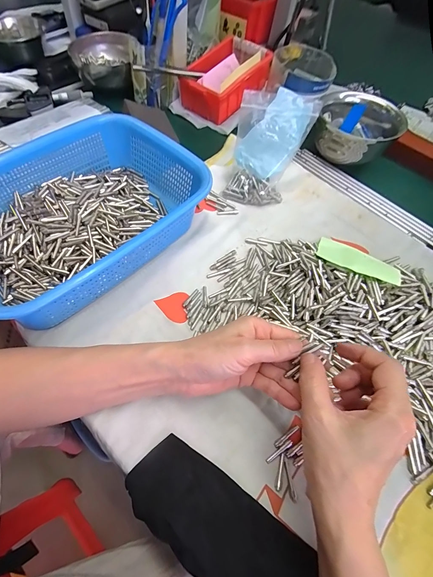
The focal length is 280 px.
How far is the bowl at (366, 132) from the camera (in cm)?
44.1
